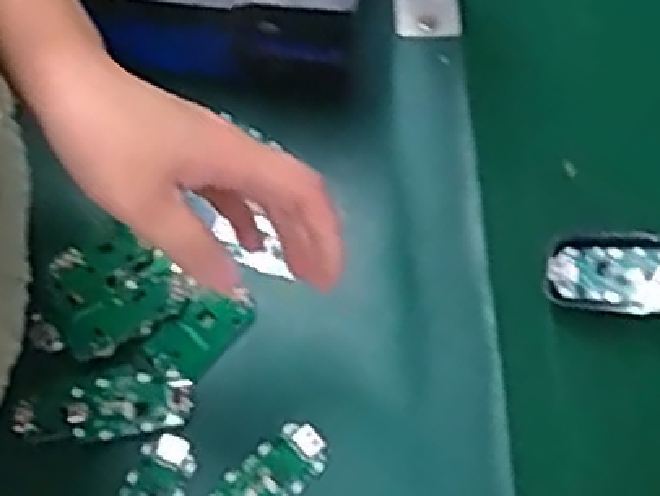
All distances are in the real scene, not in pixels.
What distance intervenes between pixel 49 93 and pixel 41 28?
0.025 m

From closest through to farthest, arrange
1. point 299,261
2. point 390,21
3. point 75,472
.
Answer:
1. point 299,261
2. point 75,472
3. point 390,21

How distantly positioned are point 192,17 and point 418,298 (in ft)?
0.672

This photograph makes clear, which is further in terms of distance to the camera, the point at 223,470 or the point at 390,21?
the point at 390,21

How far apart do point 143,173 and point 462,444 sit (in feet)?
0.842

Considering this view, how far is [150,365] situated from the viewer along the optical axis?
56.6cm

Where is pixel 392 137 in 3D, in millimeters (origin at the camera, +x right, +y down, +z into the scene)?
(38, -67, 615)

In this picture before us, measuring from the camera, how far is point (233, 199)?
1.520 ft

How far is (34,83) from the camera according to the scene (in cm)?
38.2

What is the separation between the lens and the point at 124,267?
23.11 inches

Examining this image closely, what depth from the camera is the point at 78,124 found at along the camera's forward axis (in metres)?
0.384

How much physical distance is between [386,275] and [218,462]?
0.456 ft

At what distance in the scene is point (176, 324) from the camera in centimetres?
57.5

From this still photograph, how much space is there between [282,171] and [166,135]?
4.9cm

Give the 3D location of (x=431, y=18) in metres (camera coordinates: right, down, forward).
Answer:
(0.066, -0.149, 0.657)

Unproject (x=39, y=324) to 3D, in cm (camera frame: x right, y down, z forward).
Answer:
(-16.0, 4.2, 57.5)

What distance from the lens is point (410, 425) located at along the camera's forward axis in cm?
56.0

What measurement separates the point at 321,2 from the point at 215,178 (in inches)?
7.33

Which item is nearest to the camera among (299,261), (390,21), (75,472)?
(299,261)

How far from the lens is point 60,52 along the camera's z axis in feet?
1.263

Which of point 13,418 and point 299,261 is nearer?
point 299,261

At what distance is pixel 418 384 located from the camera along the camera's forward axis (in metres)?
0.571

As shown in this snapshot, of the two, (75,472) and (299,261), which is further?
(75,472)
